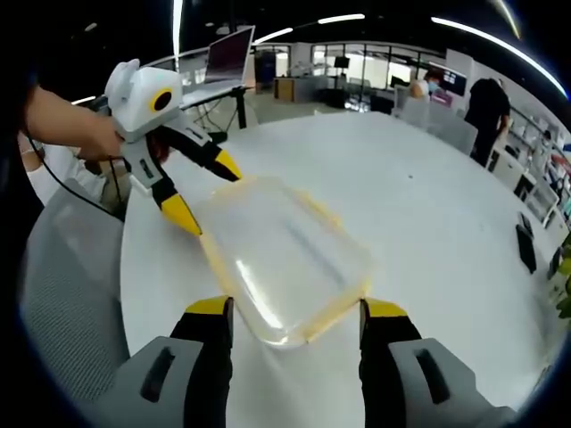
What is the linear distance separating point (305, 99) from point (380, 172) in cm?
491.8

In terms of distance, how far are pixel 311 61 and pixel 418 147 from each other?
17.929ft

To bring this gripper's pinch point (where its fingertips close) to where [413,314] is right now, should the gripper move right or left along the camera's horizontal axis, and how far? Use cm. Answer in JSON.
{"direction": "right", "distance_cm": 12.6}

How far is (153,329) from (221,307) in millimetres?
158

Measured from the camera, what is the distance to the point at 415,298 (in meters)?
0.18

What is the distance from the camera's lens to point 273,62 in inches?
159.82

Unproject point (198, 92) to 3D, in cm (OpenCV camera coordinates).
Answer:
(-37.7, -49.8, 56.5)

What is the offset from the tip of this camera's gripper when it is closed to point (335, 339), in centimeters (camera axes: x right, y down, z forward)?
(3.0, 6.5, 2.6)

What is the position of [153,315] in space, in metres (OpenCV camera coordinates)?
(-0.167, 0.119, 0.158)

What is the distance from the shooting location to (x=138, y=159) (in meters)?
0.13

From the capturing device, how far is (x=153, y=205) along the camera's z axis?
30.1 centimetres

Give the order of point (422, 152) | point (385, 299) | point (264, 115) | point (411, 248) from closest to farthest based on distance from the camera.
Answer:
point (385, 299) → point (411, 248) → point (422, 152) → point (264, 115)

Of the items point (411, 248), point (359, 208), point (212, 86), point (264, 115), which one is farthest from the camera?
point (264, 115)

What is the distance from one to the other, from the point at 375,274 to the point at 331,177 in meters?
0.20

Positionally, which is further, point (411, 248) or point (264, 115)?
point (264, 115)

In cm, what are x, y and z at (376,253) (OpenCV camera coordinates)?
(10.9, 4.8, 22.6)

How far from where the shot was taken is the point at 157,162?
6.03 inches

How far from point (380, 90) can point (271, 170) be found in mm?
4785

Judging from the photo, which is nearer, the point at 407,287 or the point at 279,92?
the point at 407,287

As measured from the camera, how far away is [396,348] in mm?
51

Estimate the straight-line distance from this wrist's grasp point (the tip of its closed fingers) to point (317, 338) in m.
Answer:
0.07

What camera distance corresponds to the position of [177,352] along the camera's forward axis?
0.05 m

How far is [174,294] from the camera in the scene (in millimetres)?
182

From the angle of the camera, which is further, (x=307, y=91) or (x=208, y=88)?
(x=307, y=91)

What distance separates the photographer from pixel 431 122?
27.93 inches

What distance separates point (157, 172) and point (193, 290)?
0.452 ft

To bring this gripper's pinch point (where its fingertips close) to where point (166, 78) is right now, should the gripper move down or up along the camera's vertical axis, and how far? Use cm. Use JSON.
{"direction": "up", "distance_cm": 18.6}
